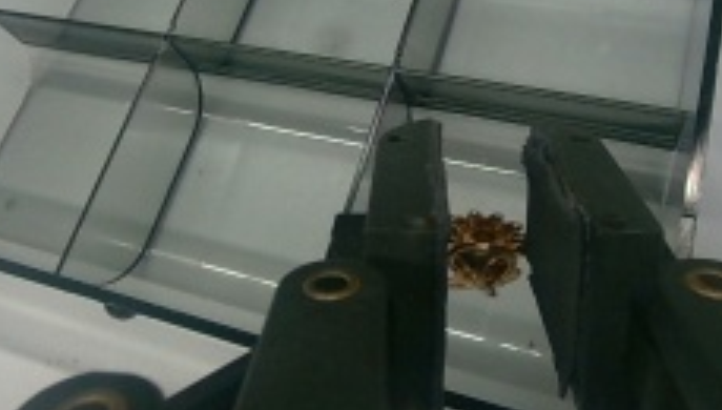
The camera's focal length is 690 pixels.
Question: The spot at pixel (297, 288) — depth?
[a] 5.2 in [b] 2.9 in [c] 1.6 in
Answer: b

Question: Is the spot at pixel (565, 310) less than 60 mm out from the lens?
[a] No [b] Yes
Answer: a

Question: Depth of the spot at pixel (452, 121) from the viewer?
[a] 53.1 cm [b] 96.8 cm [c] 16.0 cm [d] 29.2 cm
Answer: c

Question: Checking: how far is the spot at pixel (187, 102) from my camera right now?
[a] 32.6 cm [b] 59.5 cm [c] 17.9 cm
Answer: c

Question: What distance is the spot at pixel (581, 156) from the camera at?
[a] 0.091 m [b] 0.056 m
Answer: a

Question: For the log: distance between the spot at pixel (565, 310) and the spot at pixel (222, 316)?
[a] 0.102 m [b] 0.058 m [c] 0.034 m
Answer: a

